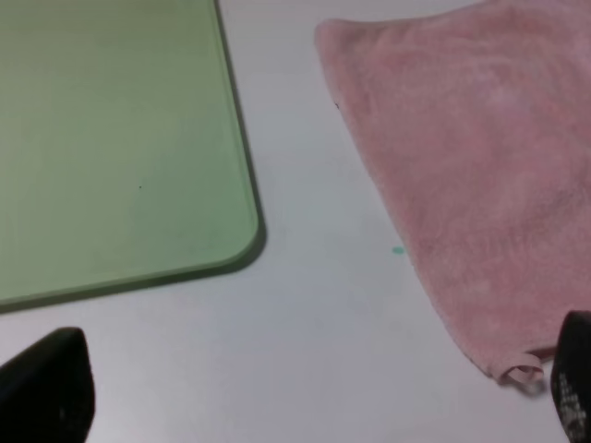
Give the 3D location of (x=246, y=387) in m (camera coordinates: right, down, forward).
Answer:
(-0.030, 0.104, 0.349)

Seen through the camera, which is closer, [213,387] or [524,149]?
[213,387]

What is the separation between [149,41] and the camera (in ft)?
1.720

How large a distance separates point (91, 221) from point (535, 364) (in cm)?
31.3

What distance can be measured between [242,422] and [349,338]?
0.280 feet

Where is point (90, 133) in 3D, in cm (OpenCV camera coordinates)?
(-16.6, -7.0, 46.1)

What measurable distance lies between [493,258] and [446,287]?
4.2 cm

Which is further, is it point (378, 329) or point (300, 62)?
point (300, 62)

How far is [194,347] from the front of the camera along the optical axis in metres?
0.363

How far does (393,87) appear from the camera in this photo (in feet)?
1.572

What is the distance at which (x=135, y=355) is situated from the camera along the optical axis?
360mm

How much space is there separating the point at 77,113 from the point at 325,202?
224mm

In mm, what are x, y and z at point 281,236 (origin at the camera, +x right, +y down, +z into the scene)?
(-10, 13, 410)

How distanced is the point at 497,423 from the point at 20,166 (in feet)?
1.265

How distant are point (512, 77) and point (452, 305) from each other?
0.215m

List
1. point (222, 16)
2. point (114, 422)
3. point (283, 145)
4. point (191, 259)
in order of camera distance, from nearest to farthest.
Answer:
point (114, 422), point (191, 259), point (283, 145), point (222, 16)

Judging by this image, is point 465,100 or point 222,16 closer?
point 465,100

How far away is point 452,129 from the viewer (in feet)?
1.476

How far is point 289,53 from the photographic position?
1.703 ft

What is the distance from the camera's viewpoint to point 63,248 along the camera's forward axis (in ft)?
1.315

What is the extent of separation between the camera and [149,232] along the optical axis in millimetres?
409

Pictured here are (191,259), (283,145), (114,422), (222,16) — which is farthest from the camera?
(222,16)

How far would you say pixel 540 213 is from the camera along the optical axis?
0.403m
